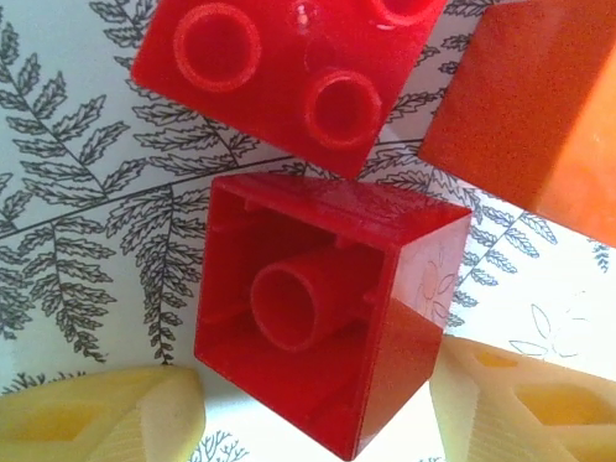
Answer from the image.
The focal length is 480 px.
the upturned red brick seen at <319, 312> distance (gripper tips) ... 1.4 inches
